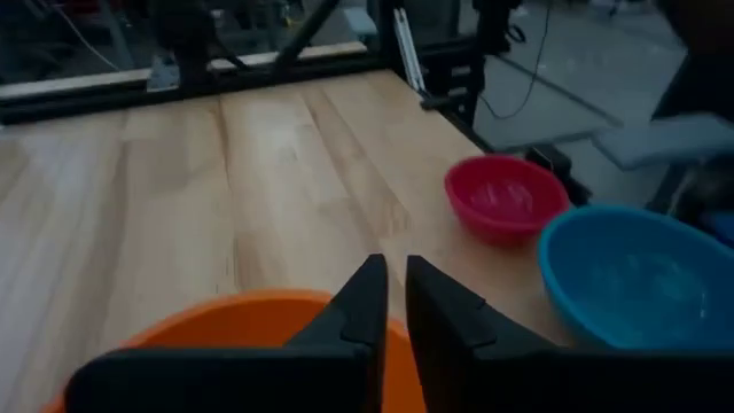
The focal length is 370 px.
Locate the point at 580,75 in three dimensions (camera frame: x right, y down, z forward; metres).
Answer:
(1.684, -1.077, 2.939)

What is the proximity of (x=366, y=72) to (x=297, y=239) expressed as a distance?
1.521 feet

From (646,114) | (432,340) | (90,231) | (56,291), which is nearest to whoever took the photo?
(432,340)

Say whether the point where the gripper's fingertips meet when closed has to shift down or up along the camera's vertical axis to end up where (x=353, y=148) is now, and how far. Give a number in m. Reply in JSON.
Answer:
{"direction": "up", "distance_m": 0.106}

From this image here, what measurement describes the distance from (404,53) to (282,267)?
0.497 metres

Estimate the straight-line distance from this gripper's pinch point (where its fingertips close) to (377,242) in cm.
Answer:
27.6

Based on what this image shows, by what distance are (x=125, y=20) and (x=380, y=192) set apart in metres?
3.623

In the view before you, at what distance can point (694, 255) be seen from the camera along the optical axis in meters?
0.290

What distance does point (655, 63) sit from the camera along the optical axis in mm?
3099

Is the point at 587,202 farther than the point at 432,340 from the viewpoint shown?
Yes

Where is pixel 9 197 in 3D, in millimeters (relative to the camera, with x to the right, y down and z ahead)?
(-441, -15, 450)

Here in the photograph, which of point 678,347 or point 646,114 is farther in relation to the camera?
point 646,114

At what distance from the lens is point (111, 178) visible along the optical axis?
1.571 ft

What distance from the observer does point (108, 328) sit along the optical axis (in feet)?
1.028

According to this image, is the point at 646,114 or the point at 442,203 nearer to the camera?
the point at 442,203

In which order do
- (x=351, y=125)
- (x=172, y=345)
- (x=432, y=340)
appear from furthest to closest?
(x=351, y=125), (x=172, y=345), (x=432, y=340)

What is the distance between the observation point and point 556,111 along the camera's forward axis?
250.7cm

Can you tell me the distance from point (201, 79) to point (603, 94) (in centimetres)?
289.7

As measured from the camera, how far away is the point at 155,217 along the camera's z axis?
419 millimetres

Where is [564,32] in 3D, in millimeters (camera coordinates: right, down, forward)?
(1984, -1805, 3744)

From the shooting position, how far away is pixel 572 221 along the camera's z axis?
31.1 cm

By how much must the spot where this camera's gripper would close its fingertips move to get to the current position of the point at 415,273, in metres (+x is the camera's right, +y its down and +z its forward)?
(0.001, -0.003, -0.017)

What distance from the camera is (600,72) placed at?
297.3cm

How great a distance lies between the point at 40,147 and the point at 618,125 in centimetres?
277.4

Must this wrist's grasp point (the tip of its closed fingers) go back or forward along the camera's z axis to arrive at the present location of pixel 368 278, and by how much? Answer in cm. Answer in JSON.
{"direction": "back", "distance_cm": 2.2}

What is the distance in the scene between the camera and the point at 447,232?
39.4 cm

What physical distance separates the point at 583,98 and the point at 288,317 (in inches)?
118.00
